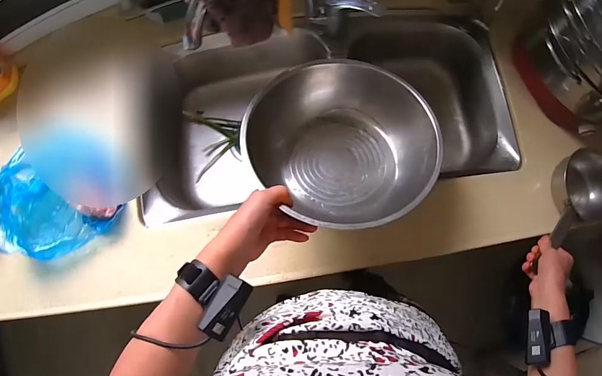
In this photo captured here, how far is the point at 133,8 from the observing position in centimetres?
63.6

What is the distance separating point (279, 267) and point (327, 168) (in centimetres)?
18.1

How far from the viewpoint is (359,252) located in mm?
601

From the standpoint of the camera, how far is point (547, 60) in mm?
589

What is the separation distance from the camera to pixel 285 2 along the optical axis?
0.433 meters

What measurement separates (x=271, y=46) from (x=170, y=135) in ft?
0.904

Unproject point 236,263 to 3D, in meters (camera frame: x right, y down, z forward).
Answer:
(-0.075, 0.085, 0.423)

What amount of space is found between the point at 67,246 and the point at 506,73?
0.909m

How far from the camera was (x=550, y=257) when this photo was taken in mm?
449

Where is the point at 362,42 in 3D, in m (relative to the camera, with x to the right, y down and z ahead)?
(0.116, -0.298, 0.719)

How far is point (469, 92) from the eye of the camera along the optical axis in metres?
0.756

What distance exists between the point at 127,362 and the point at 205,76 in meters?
0.653

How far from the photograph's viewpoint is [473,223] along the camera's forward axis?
59.8 centimetres

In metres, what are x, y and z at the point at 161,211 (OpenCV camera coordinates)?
(-0.258, 0.036, 0.659)

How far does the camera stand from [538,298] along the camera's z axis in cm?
43.3

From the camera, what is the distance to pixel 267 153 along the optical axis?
522 millimetres

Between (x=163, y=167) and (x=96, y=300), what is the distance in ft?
0.973

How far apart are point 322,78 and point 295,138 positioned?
126mm
